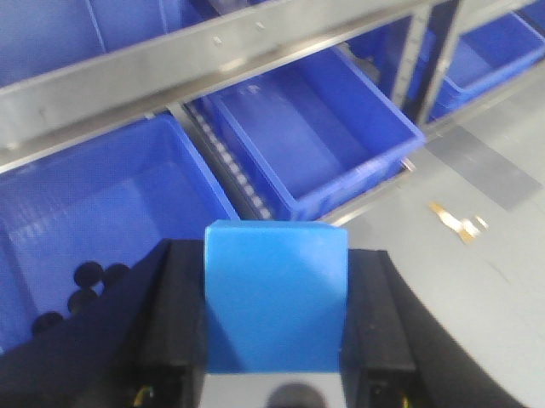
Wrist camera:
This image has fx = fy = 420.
- Cropping away the half of the image with the large blue bin @ x=100, y=200, which half would be kept, left or right?
- Right
- If this photo were rotated a quarter turn anticlockwise, which part would the large blue bin @ x=100, y=200 end up in, bottom or top?
- Bottom
